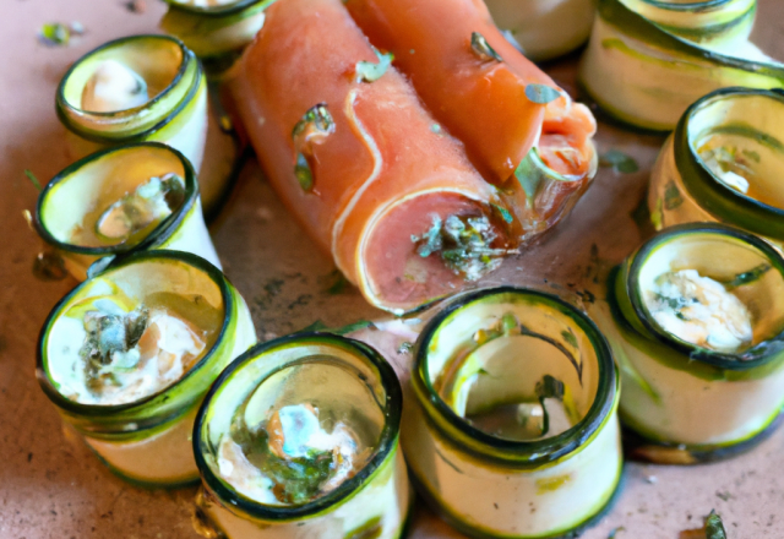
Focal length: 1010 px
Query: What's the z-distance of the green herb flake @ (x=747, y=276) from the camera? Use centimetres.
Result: 17.4 centimetres
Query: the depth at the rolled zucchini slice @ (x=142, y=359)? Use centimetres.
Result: 17.3 centimetres
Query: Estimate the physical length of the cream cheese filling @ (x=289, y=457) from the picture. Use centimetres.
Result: 2.5 centimetres
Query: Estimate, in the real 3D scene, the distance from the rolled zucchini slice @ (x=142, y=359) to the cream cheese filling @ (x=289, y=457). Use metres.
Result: 0.032 metres
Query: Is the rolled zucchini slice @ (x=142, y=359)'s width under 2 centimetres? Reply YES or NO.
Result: NO
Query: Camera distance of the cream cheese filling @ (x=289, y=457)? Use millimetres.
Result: 162 millimetres
